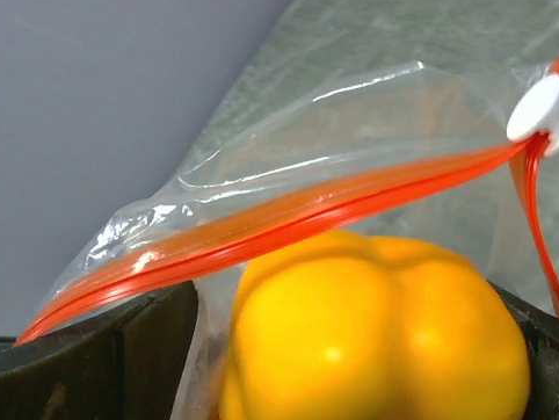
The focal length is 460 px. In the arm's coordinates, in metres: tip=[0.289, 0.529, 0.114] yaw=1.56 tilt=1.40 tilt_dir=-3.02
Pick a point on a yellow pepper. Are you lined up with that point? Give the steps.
Yellow pepper: pixel (375, 385)
Going straight down, the gripper lands at: (466, 341)
Error right in the picture ≈ 0.041 m, after correcting for the viewing angle (in raw pixels, the point is left of the landing spot)
Error up in the picture ≈ -0.041 m
Picture right, in the arm's axes = (cos(yaw), sin(yaw)) = (cos(1.56), sin(1.56)) = (0.011, 1.000)
Picture up, in the arm's axes = (-sin(yaw), cos(yaw)) = (-1.000, 0.011)
Move = error right * picture right + error up * picture up = 0.041 * (0.011, 1.000) + (-0.041) * (-1.000, 0.011) = (0.041, 0.041) m
Target = tip + move = (0.289, 0.529) + (0.041, 0.041) = (0.330, 0.570) m
Length of the move = sqrt(0.041^2 + 0.041^2) = 0.058 m
Lined up (within 0.02 m)? 0.058 >= 0.02, so no
